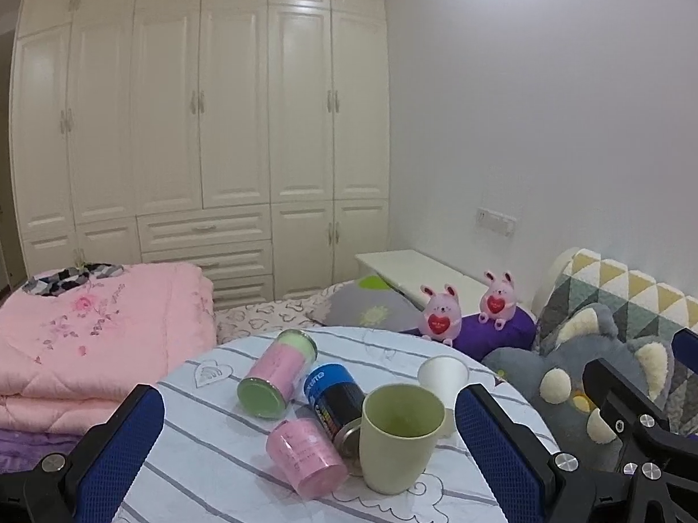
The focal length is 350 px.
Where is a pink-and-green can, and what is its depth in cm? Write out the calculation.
Position in the image: (277, 372)
Edges: (258, 359), (295, 387)
Size in the image = √((295 - 258)² + (387 - 359)²) = 46 px
Real size ≈ 5.9 cm
Depth = focal length × real size / size in the image = 350 × 5.9 / 46 = 44.9 cm
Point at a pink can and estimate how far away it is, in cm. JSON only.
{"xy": [306, 450], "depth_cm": 31.3}
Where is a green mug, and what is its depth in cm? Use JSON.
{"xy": [398, 439], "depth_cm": 26.9}
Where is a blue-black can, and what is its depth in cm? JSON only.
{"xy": [337, 401], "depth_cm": 38.1}
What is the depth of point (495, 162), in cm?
130.9
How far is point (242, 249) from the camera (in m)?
2.074
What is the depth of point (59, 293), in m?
1.172
